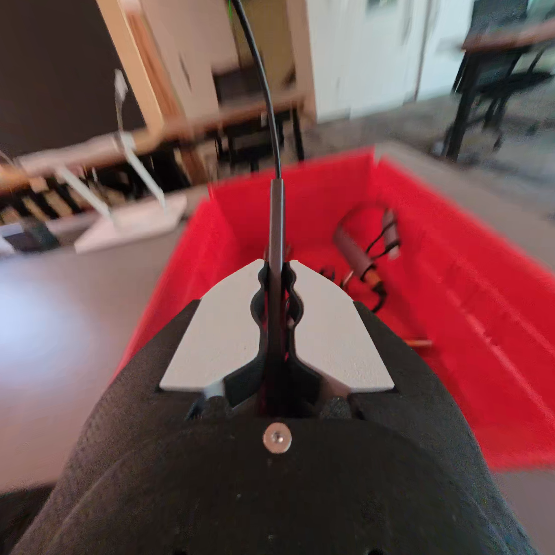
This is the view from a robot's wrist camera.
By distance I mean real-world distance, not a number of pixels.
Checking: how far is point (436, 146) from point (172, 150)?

Roughly 2379 mm.

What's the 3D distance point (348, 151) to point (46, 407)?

Roughly 3151 mm.

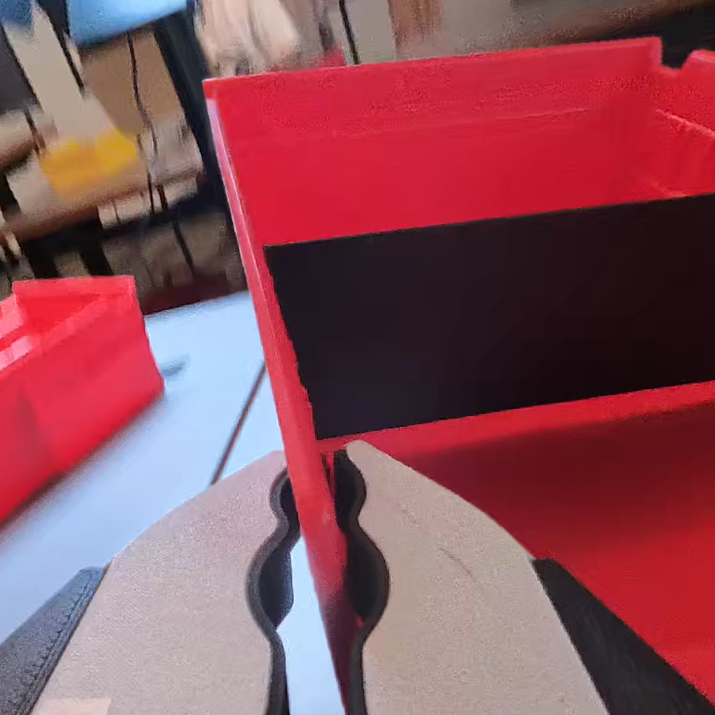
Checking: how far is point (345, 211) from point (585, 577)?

Roughly 215 mm.

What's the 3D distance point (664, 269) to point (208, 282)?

Roughly 2435 mm.

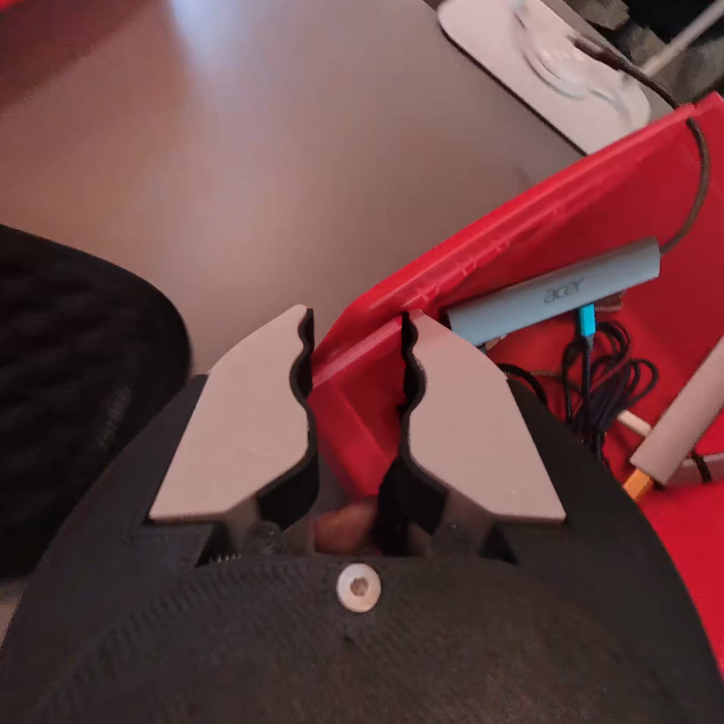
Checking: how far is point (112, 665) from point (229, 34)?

Roughly 324 mm.

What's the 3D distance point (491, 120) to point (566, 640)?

Roughly 355 mm.

